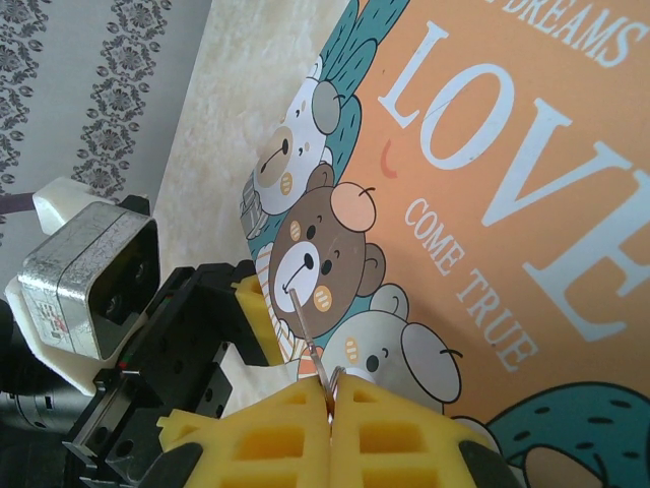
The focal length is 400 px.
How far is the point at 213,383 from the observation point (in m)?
0.208

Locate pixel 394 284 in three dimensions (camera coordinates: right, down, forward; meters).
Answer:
(0.017, 0.009, 0.100)

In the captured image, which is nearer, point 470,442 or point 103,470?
point 470,442

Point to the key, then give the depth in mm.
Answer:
[306,333], 122 mm

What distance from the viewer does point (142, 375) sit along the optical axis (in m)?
0.161

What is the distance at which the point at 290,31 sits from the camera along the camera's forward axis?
332 mm

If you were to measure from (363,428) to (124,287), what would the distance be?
110 millimetres

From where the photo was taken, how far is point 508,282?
0.252 ft

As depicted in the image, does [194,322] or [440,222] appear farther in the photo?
[194,322]

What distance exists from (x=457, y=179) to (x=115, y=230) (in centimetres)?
11.3

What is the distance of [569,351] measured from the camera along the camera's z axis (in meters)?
0.067

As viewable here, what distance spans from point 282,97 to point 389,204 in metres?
0.250

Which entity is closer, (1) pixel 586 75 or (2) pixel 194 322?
(1) pixel 586 75

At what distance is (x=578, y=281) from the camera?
0.067m

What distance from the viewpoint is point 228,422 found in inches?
2.78

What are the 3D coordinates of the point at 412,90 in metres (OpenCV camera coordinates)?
(0.023, -0.041, 0.105)

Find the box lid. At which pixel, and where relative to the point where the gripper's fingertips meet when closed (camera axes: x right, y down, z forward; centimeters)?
[488,203], offset (3.3, -4.5, -1.1)

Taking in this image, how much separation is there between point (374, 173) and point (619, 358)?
0.071 meters

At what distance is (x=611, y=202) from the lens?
66 millimetres
